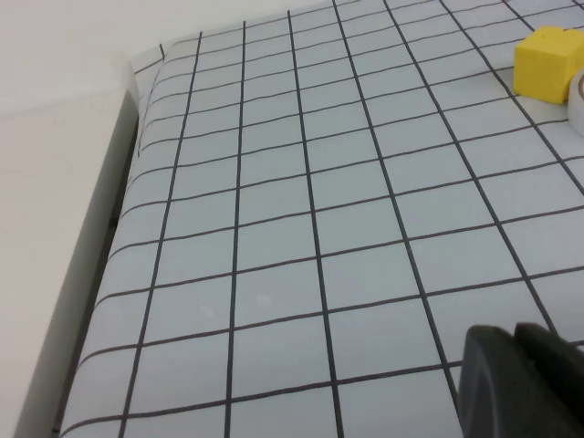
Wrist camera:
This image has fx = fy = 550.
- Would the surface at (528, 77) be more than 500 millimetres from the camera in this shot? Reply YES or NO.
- NO
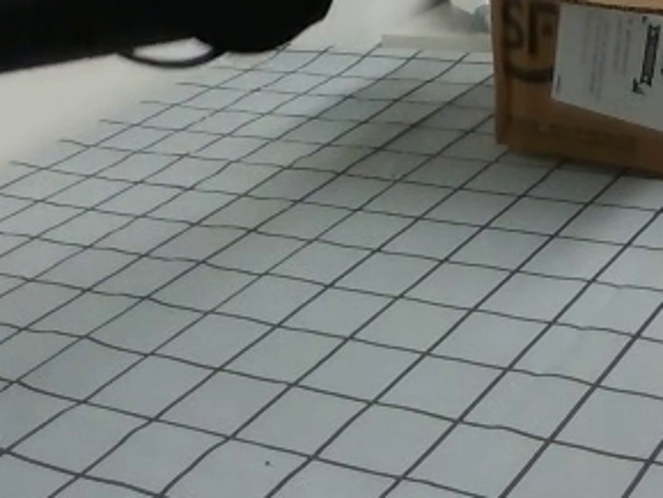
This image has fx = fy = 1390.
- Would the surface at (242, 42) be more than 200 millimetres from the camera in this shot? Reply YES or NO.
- YES
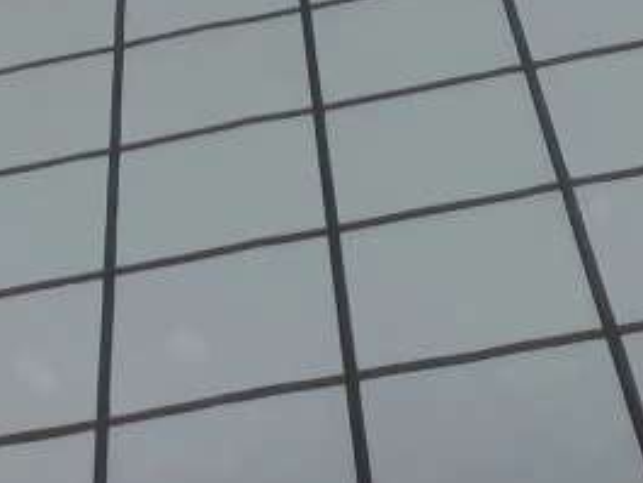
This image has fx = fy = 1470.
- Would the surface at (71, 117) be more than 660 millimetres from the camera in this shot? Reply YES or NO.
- NO
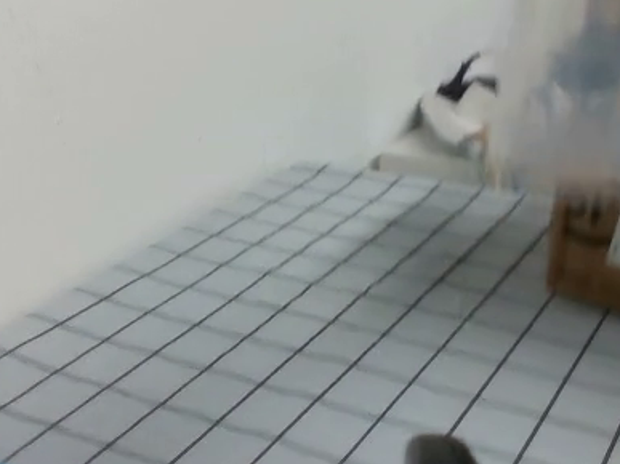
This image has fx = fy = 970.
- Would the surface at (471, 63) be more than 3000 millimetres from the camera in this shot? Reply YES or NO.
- NO
